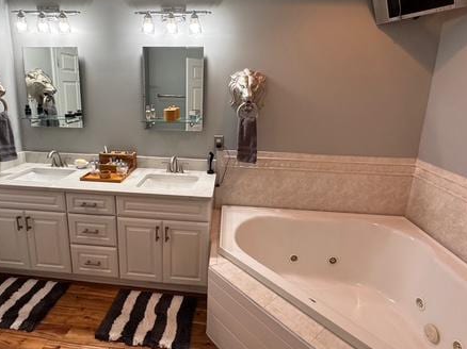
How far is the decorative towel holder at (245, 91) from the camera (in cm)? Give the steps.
Opposite edges: (245, 68), (245, 114)
True span ≈ 36.3 cm
Span in pixels = 114 - 68 = 46 px
Focal length ≈ 280 px
Distance from the camera = focal length * true span / span in pixels = 280 * 36.3 / 46 = 221.0 cm
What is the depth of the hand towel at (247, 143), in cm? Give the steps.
Opposite edges: (248, 117), (246, 163)
True span ≈ 36.3 cm
Span in pixels = sqrt((248 - 246)^2 + (163 - 117)^2) = 46 px
Distance from the camera = focal length * true span / span in pixels = 280 * 36.3 / 46 = 221.0 cm
